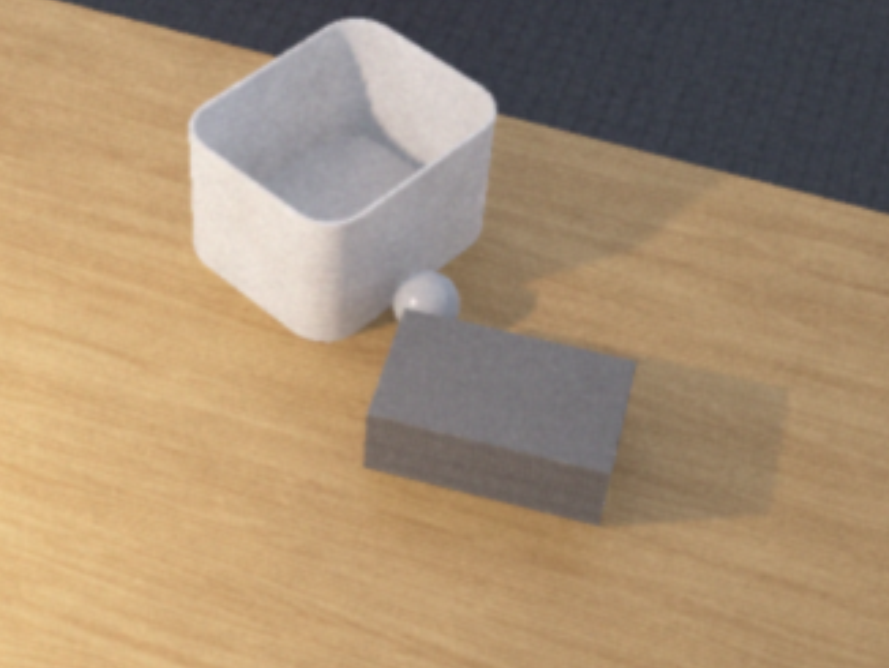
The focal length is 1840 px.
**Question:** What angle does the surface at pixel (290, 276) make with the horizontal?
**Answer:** ~90 degrees

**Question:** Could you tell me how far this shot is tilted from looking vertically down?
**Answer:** ~41 degrees

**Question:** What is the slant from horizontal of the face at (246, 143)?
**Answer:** ~90 degrees

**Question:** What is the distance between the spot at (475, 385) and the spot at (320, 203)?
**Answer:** ~8 inches

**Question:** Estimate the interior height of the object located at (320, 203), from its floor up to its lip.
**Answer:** ~4 inches

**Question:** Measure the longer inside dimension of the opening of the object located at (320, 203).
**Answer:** ~6 inches

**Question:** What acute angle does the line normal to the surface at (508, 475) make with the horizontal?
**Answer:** ~0 degrees

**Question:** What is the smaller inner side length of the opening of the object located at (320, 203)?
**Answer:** ~5 inches

